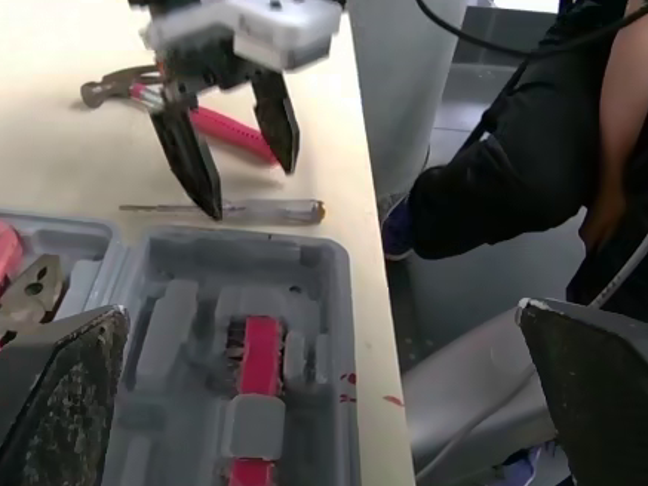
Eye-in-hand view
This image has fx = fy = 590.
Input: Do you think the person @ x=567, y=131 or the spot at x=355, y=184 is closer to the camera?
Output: spot at x=355, y=184
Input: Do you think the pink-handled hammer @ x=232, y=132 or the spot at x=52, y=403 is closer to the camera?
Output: spot at x=52, y=403
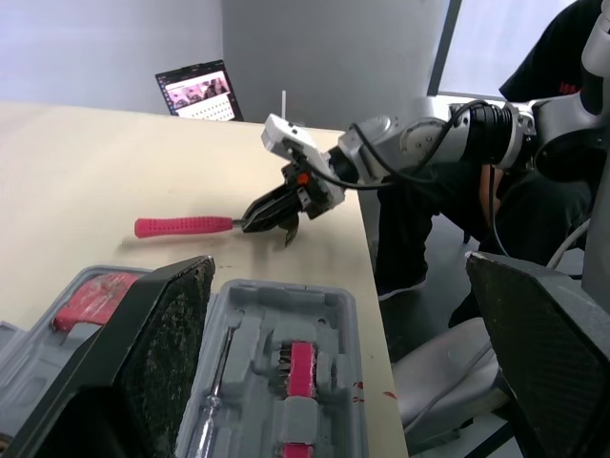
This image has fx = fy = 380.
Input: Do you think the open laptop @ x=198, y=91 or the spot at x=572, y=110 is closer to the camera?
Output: spot at x=572, y=110
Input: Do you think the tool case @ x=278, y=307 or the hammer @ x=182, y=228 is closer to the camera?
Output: tool case
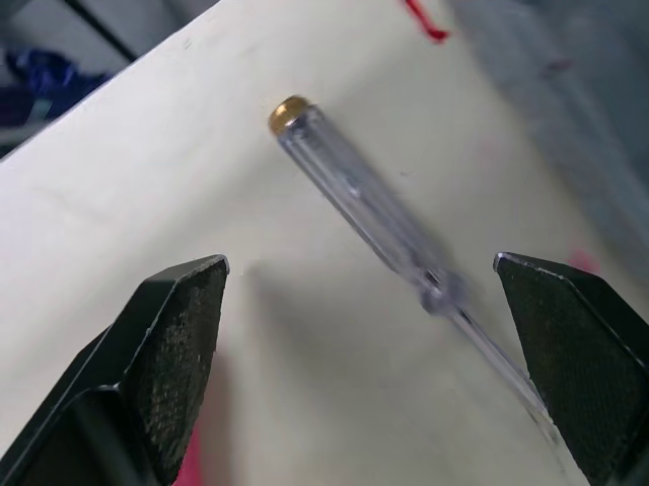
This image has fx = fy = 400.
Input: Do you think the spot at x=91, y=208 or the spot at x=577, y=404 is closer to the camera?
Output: spot at x=577, y=404
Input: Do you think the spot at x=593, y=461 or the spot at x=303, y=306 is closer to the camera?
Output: spot at x=593, y=461
